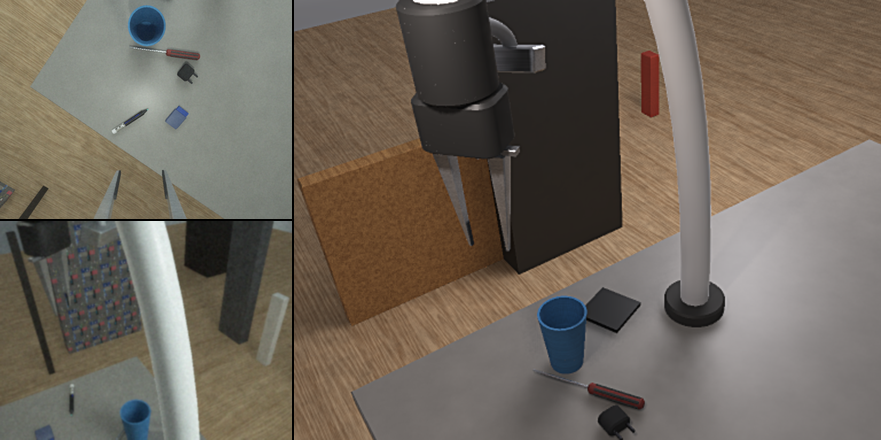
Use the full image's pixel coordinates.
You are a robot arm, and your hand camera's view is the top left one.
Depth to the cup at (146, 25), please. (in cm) Looks like 40.3 centimeters.
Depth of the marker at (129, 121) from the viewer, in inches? I'd estimate 18.1 inches.
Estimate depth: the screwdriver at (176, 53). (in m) 0.410 meters from the camera.
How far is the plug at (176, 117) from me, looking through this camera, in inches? The depth is 18.1 inches.
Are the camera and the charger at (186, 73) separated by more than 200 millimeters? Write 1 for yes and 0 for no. 1
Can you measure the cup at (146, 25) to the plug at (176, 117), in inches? roughly 8.8 inches
